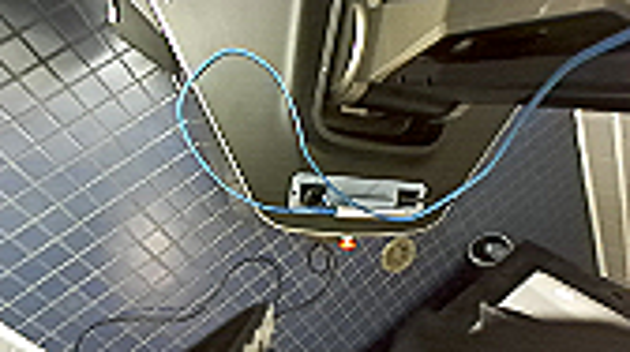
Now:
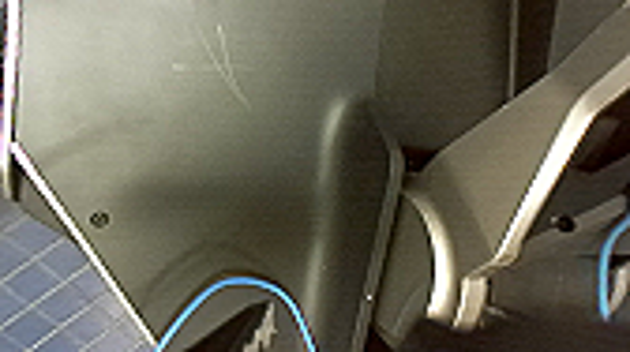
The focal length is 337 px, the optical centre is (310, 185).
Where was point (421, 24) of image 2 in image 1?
out of view
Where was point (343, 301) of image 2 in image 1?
[307, 80]
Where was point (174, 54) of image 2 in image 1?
out of view
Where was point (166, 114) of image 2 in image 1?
out of view
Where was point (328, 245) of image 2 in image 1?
[299, 46]
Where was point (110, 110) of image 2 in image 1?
out of view
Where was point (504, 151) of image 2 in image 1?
out of view
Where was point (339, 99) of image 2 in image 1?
out of view
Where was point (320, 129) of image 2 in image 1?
out of view
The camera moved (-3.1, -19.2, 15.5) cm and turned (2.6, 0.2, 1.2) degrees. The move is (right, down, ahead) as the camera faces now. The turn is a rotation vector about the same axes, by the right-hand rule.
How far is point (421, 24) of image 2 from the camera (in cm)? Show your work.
Match in image 1: out of view, so can't triangulate
Depth ~ 32.1 cm
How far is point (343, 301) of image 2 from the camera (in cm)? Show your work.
Match in image 1: (307, 80)
Lens distortion: small
Without the rotation = (307, 80) rotated by (-2.6, -0.2, -1.2) degrees = (304, 97)
Parallax in y = 97 - 301 = -204 px
Pixels from centre = 97 - 185 = -88 px
Depth = (focal length * move down - pixels from centre * move ahead) / parallax = (337 * (-19.2) - (-88) * 15.5) / (-204) = (-6470.4 - (-1364)) / (-204) = -5106.4 / (-204) = 25.0 cm
